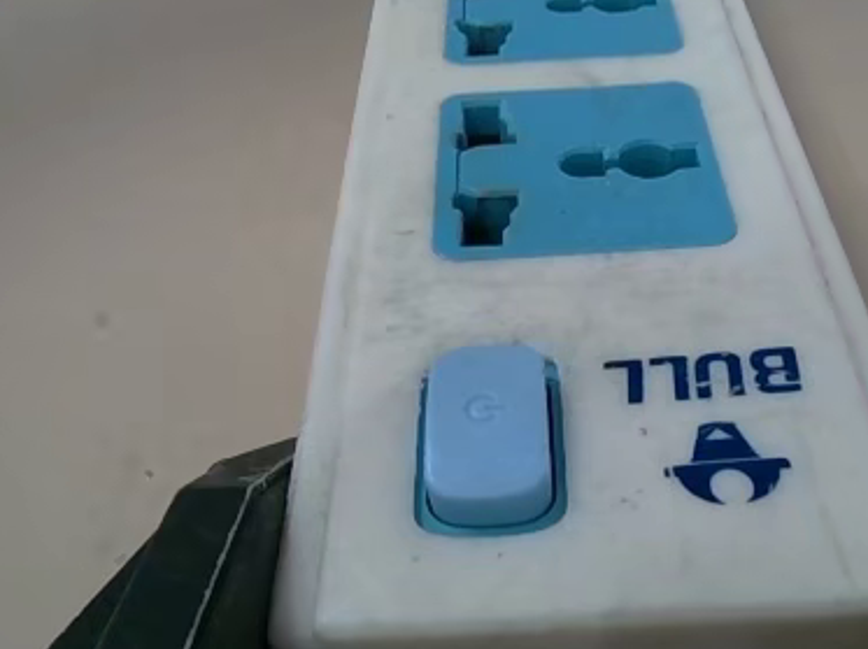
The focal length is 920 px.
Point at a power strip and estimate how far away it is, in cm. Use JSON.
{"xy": [615, 517], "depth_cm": 7.3}
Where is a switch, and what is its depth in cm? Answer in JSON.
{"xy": [485, 419], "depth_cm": 7.7}
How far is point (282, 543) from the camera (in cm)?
7.6
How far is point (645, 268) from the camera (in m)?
0.093
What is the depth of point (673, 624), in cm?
6.8
